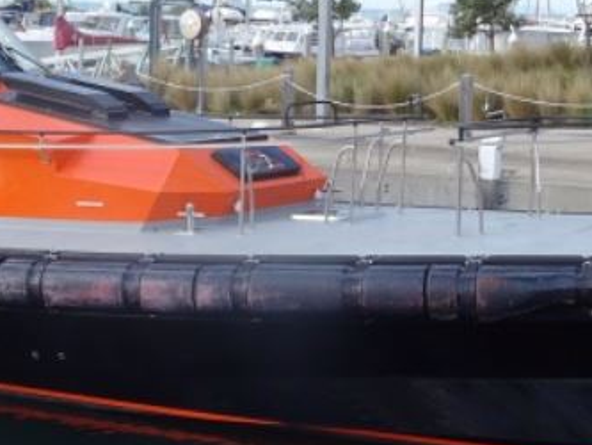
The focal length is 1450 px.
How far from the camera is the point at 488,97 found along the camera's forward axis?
58.9 feet

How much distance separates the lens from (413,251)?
7.94 metres

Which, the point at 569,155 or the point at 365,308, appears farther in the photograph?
the point at 569,155

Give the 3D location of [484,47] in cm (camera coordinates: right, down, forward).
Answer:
(458, -428, 3558)

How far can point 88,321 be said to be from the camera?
8233 millimetres

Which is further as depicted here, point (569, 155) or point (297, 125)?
point (569, 155)

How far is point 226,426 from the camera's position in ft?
27.8

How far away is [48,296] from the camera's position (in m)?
8.06

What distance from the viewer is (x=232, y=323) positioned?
310 inches

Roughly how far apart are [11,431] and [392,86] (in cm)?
1110

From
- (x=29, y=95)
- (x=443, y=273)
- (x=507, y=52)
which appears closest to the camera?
(x=443, y=273)

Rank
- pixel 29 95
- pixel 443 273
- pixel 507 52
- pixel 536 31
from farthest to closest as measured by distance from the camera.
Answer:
pixel 536 31 > pixel 507 52 > pixel 29 95 > pixel 443 273

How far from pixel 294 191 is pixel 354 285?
2.02m

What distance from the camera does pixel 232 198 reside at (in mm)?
8867

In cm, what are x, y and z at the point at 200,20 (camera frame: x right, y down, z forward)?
(-100, -210, 1498)

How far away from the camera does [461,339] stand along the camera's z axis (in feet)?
25.2

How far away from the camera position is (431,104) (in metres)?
18.0

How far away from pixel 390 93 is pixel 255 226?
33.8 feet

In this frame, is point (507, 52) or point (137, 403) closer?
point (137, 403)

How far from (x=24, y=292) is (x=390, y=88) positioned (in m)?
11.4

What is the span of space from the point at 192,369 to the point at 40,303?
0.95 m

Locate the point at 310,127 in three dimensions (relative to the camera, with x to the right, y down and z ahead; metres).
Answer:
(0.08, -0.56, 8.55)

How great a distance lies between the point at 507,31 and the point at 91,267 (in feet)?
89.0
